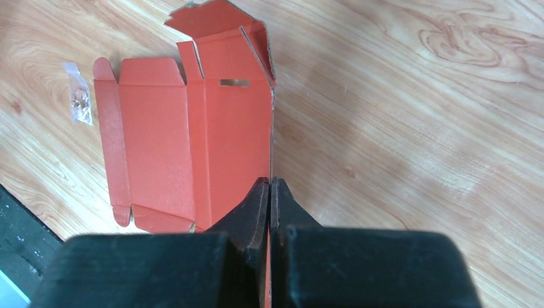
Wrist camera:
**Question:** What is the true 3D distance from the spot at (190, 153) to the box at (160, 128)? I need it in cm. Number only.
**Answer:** 3.5

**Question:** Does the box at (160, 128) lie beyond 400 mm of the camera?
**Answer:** No

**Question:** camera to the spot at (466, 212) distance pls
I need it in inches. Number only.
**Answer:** 6.8

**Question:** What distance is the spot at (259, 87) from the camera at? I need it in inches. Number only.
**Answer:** 6.7

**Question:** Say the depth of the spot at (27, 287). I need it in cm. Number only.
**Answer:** 35.8

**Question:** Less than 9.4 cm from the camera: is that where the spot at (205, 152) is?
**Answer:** No

